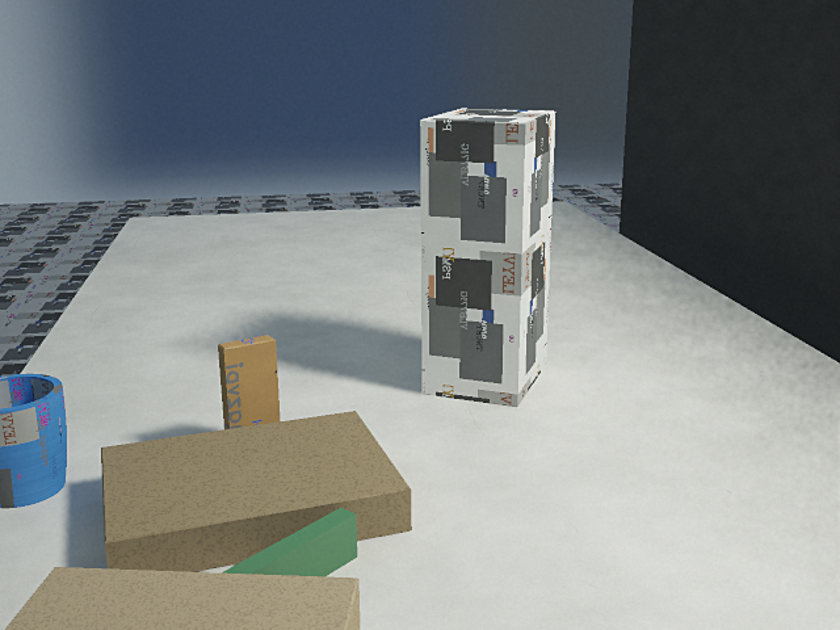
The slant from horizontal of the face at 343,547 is 90°.
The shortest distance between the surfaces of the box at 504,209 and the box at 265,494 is 8.9 cm.
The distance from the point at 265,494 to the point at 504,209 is 23.1 cm.
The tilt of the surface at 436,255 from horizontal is 90°.
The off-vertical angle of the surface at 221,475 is 90°.
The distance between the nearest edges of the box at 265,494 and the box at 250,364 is 1.5 cm.
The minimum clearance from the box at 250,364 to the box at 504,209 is 11.1 cm.
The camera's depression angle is 18°.
